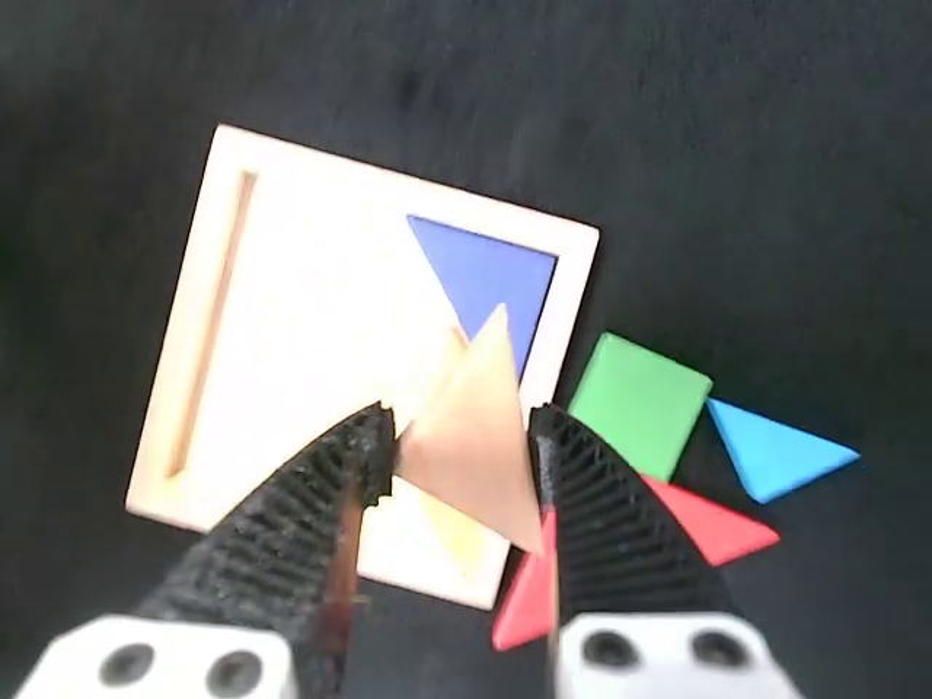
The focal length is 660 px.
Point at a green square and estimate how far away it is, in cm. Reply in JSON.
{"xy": [640, 407], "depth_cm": 20.7}
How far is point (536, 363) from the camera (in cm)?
20.8
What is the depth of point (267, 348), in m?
0.213
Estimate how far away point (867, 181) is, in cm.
21.0
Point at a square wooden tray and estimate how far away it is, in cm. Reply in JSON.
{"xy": [191, 366], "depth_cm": 21.1}
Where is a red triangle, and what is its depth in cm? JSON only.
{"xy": [714, 529], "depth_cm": 20.8}
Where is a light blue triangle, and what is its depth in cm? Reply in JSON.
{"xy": [772, 450], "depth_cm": 20.9}
